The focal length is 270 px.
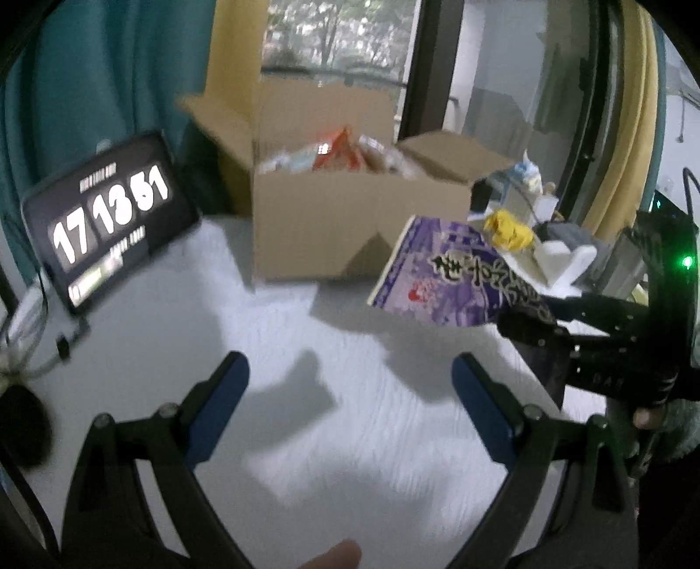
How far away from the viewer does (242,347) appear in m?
0.24

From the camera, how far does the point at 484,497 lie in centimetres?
14.8

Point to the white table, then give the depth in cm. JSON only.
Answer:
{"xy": [271, 333], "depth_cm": 25.6}

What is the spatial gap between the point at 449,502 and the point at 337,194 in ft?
0.97

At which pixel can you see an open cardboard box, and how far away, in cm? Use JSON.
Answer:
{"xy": [350, 223], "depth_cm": 27.0}

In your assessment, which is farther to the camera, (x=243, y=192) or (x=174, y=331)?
(x=243, y=192)

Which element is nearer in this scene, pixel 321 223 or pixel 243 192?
pixel 321 223

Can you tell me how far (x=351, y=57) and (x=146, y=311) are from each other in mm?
591

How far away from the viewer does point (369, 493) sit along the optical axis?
15.3 cm

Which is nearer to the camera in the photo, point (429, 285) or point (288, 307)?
point (429, 285)

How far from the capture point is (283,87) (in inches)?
14.76

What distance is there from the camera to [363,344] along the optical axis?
0.26 meters

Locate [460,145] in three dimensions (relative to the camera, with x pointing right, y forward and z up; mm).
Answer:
(201, 398, 247)

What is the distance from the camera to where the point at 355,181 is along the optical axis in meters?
0.26

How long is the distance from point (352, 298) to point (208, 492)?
0.25m

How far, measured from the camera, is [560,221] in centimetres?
49.3

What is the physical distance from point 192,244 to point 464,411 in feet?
1.31

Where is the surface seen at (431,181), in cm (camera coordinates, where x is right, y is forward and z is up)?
(9.8, 28.2, 12.0)

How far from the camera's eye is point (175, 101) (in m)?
0.25

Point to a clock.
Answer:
[110, 219]
